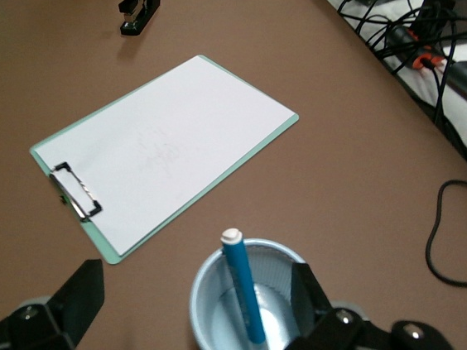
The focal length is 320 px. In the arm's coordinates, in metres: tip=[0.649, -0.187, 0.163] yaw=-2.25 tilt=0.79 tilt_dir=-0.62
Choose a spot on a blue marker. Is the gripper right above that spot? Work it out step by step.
Blue marker: at (243, 297)
Spot straight below the gripper: (219, 325)
Error right in the picture ≈ 0.021 m
Error up in the picture ≈ 0.007 m
Picture right, in the arm's axes = (cos(yaw), sin(yaw)) = (cos(-2.25), sin(-2.25)) = (-0.628, -0.778)
Picture up, in the arm's axes = (-sin(yaw), cos(yaw)) = (0.778, -0.628)
Move = error right × picture right + error up × picture up = 0.021 × (-0.628, -0.778) + 0.007 × (0.778, -0.628) = (-0.008, -0.021) m
New position = tip + move = (0.649, -0.187) + (-0.008, -0.021) = (0.641, -0.208) m
Length of the move = √((-0.008)² + (-0.021)²) = 0.022 m
Lined up (within 0.02 m)? 0.022 ≥ 0.02, so no
